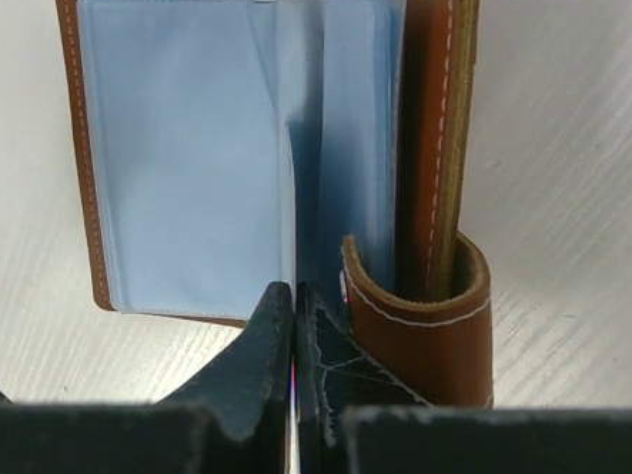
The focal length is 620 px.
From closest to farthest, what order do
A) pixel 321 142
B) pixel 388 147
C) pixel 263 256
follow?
pixel 388 147
pixel 321 142
pixel 263 256

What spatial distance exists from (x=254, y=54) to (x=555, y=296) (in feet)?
0.324

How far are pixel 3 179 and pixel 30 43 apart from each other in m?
0.055

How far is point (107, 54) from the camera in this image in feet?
0.535

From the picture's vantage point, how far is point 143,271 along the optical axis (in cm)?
18.8

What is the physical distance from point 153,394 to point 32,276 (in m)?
0.067

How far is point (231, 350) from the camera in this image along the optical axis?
100 mm

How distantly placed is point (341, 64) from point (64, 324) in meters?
0.164

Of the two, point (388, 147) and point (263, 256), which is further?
point (263, 256)

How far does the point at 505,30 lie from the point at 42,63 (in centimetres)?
14.9

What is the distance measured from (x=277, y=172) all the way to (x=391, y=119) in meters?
0.049

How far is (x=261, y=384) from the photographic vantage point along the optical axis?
3.35 inches

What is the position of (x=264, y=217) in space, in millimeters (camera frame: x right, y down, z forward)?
(-15, -5, 174)

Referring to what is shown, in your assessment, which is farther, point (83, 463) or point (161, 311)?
point (161, 311)

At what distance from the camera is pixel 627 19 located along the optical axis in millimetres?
133

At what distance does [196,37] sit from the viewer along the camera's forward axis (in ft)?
0.520

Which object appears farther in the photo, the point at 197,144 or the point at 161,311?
the point at 161,311

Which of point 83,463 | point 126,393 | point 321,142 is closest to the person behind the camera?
point 83,463

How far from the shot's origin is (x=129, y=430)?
33 millimetres

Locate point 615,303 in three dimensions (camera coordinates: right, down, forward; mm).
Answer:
(74, 16, 153)

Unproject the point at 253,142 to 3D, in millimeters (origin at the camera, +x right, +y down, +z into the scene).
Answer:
(-17, -26, 166)

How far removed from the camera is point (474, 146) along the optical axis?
155 millimetres

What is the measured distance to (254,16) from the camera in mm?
154
